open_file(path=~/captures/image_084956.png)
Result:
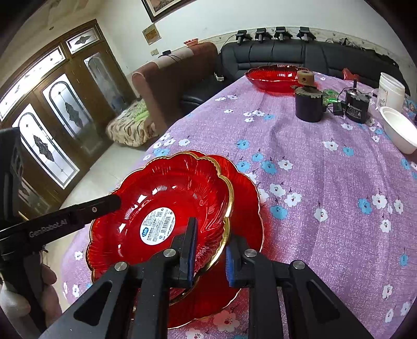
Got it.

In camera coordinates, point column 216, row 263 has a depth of nine centimetres.
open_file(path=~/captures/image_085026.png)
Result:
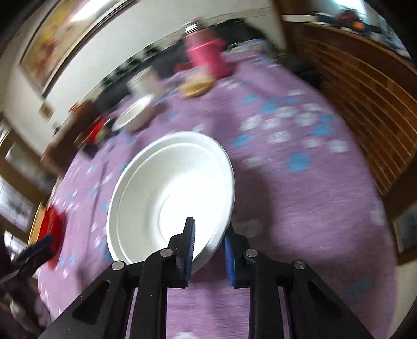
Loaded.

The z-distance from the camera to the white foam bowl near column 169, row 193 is nineteen centimetres.
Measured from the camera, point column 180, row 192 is eighteen centimetres away.
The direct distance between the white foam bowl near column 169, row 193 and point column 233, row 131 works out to thirteen centimetres.
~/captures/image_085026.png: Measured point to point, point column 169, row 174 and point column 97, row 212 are twenty-one centimetres apart.
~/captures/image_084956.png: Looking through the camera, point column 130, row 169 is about thirty centimetres away.
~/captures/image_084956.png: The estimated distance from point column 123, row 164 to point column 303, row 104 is two hundred eleven centimetres.
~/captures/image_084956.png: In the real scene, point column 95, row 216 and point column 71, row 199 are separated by two hundred seventy-nine centimetres, point to point.
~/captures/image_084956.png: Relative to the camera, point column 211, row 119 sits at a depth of thirty-two centimetres.
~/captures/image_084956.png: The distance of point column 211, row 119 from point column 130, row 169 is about twenty centimetres.
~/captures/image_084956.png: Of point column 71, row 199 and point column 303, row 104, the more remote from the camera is point column 71, row 199.
